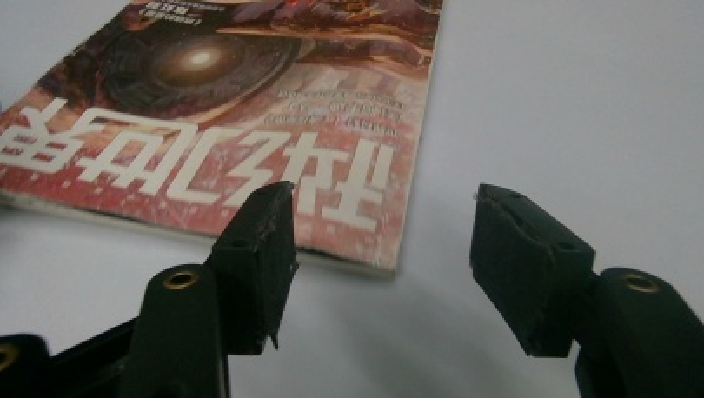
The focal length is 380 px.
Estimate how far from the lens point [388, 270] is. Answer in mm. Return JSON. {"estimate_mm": 122}
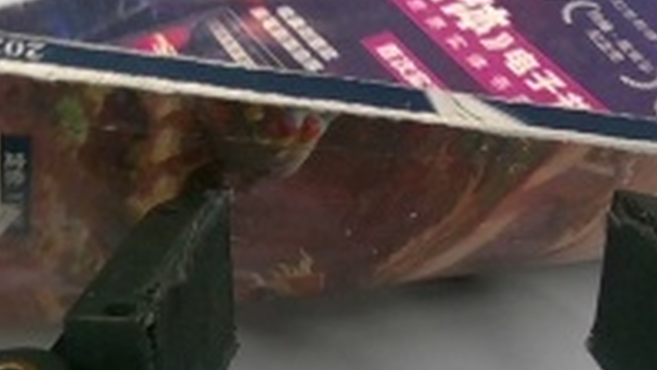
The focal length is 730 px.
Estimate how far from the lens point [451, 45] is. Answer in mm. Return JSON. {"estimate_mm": 213}
